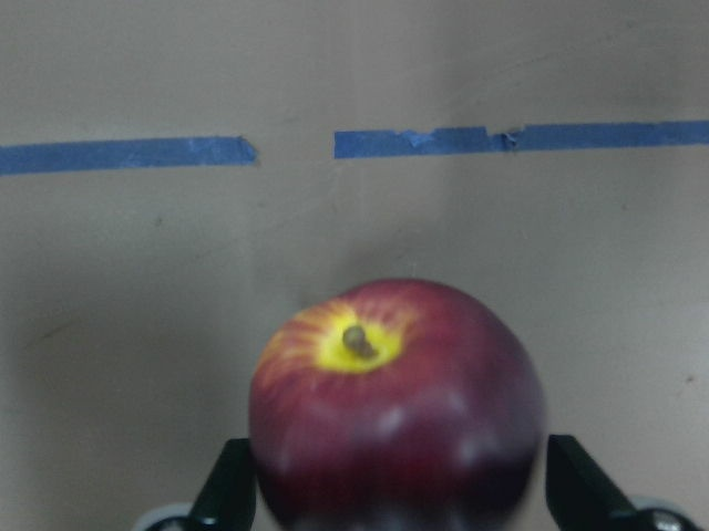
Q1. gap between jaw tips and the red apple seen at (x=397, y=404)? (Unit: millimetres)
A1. 18 millimetres.

